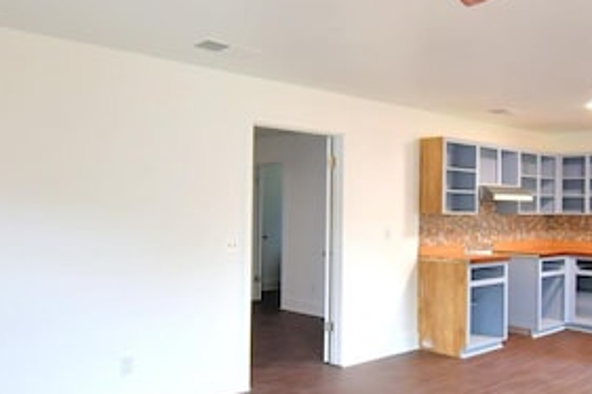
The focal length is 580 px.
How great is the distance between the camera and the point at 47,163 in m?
3.92

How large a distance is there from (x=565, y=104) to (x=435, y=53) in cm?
225

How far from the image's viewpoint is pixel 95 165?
161 inches

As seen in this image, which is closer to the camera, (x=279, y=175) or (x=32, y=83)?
(x=32, y=83)

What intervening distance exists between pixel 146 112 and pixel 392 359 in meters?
3.09

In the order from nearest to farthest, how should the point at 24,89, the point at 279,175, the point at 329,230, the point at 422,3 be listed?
the point at 422,3 → the point at 24,89 → the point at 329,230 → the point at 279,175

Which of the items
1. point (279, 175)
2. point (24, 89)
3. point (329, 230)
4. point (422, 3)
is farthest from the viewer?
point (279, 175)

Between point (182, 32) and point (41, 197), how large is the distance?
1335 millimetres

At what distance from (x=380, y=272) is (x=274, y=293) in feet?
13.6

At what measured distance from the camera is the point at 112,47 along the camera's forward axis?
4.10 meters

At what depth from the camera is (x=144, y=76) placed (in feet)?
14.0

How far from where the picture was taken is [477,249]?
6.48 meters

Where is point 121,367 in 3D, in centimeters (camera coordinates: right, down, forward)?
(-112, 115, 416)

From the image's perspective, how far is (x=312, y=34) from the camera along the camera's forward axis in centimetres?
352

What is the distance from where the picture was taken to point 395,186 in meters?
5.70

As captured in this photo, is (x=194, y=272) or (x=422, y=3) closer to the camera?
(x=422, y=3)

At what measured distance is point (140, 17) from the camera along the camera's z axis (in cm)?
343

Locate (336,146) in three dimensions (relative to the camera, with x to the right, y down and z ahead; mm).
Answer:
(408, -461, 5349)

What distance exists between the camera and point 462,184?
19.7ft

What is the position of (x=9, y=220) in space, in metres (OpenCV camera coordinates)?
(-1.64, 0.14, 3.81)

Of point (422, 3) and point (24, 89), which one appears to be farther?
point (24, 89)

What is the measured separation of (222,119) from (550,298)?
457cm

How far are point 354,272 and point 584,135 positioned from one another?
13.3 ft
